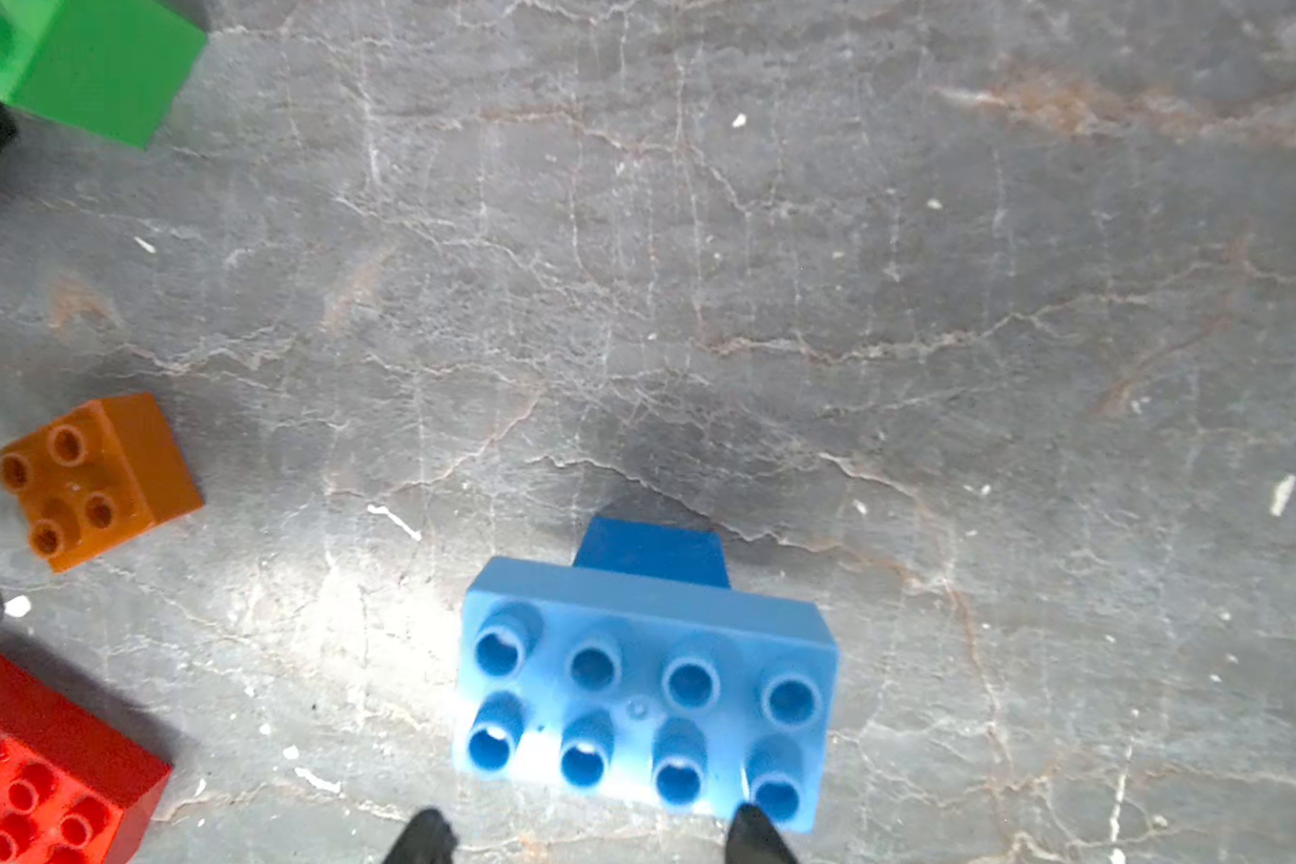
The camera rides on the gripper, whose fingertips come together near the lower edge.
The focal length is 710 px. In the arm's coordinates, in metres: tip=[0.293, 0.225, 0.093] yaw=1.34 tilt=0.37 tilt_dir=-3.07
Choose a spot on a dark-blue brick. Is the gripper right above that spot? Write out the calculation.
Dark-blue brick: pixel (652, 552)
Going straight down, the gripper lands at: (608, 746)
Offset right in the image ≈ 0.006 m
Offset up in the image ≈ 0.020 m
Image right, in the arm's axes = (cos(yaw), sin(yaw)) = (cos(1.34), sin(1.34)) = (0.229, 0.973)
Image up, in the arm's axes = (-sin(yaw), cos(yaw)) = (-0.973, 0.229)
Move = offset right × image right + offset up × image up = 0.006 × (0.229, 0.973) + 0.020 × (-0.973, 0.229) = (-0.018, 0.010) m
New position = tip + move = (0.293, 0.225) + (-0.018, 0.010) = (0.275, 0.235) m
Distance to move = √((-0.018)² + 0.010²) = 0.021 m
Lined up (within 0.02 m)? 0.021 ≥ 0.02, so no
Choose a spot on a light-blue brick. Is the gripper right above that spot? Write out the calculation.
Light-blue brick: pixel (641, 693)
Going straight down, the gripper lands at: (608, 746)
Offset right in the image ≈ 0.005 m
Offset up in the image ≈ 0.008 m
Image right, in the arm's axes = (cos(yaw), sin(yaw)) = (cos(1.34), sin(1.34)) = (0.229, 0.973)
Image up, in the arm's axes = (-sin(yaw), cos(yaw)) = (-0.973, 0.229)
Move = offset right × image right + offset up × image up = 0.005 × (0.229, 0.973) + 0.008 × (-0.973, 0.229) = (-0.007, 0.007) m
New position = tip + move = (0.293, 0.225) + (-0.007, 0.007) = (0.286, 0.232) m
Distance to move = √((-0.007)² + 0.007²) = 0.010 m
Lined up (within 0.02 m)? 0.010 < 0.02, so yes
